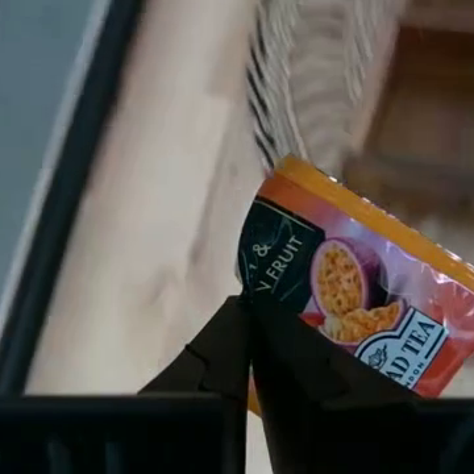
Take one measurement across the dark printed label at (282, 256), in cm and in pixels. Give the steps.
Real span: about 1.8 cm
Edges: (240, 242), (309, 265)
Span in the image = sqrt((309 - 240)^2 + (265 - 242)^2) = 73 px
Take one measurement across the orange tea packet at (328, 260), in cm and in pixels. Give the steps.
Real span: about 6.6 cm
Edges: (249, 211), (473, 350)
Span in the image = sqrt((473 - 249)^2 + (350 - 211)^2) = 264 px
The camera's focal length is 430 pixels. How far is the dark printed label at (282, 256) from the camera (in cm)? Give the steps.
Distance = focal length * real span / span in the image = 430 * 1.8 / 73 = 10.6 cm
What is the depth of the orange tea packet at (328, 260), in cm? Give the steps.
Distance = focal length * real span / span in the image = 430 * 6.6 / 264 = 10.8 cm
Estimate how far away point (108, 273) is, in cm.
29.5
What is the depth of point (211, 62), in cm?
29.5
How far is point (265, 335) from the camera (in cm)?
8.3
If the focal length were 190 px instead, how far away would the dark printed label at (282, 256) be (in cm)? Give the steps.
Distance = focal length * real span / span in the image = 190 * 1.8 / 73 = 4.7 cm
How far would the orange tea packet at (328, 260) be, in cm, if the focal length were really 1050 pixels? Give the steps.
Distance = focal length * real span / span in the image = 1050 * 6.6 / 264 = 26.2 cm
